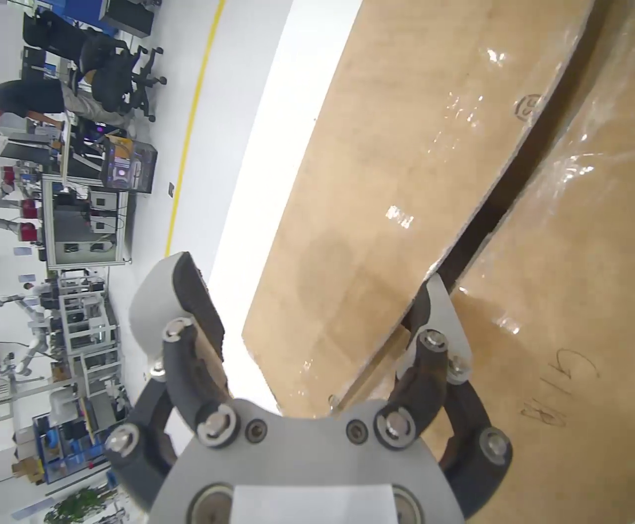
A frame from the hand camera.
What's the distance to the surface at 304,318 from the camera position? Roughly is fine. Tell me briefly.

Roughly 177 millimeters from the viewpoint.

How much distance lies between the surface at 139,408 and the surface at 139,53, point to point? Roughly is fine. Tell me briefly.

3610 millimeters or so.

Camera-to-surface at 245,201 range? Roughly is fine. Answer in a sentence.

The camera is 479 millimeters from the surface at 245,201.

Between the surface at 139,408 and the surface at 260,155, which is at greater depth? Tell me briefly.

the surface at 260,155

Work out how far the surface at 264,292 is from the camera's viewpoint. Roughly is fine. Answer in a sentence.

I'd estimate 213 millimeters.

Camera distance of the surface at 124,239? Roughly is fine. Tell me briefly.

Estimated at 3147 millimeters.

